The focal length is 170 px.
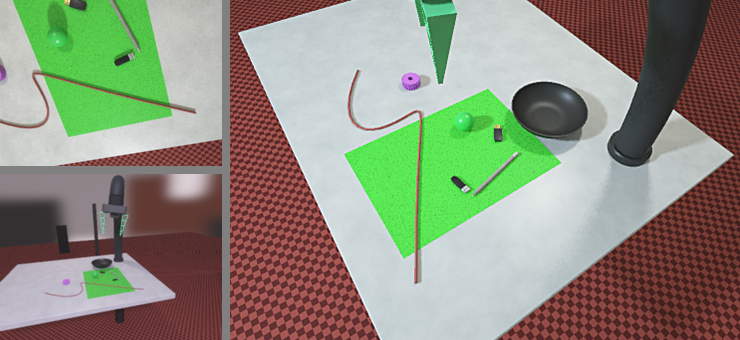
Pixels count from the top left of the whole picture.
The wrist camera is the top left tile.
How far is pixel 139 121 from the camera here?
0.428m

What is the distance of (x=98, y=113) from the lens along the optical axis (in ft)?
1.411

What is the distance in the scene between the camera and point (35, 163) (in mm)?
491

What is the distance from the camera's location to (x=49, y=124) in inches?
17.72

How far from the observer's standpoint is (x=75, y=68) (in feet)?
1.315

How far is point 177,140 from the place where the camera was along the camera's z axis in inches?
17.16

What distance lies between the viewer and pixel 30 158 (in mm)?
488

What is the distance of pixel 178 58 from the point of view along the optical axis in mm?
380

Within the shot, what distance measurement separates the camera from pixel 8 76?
1.373 ft
